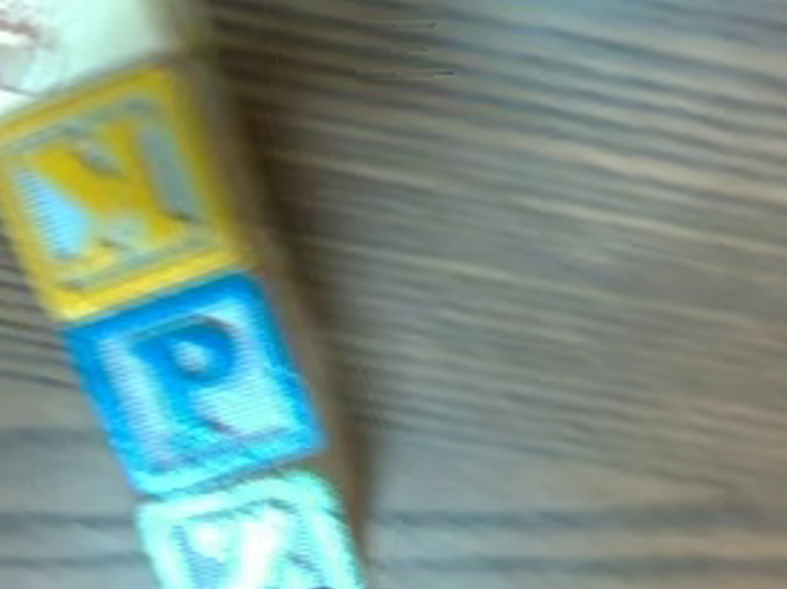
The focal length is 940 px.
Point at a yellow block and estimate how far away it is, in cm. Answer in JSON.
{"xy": [99, 165], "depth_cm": 12.8}
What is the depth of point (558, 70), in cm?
15.2
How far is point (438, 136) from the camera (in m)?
0.156
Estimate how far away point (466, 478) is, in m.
0.174
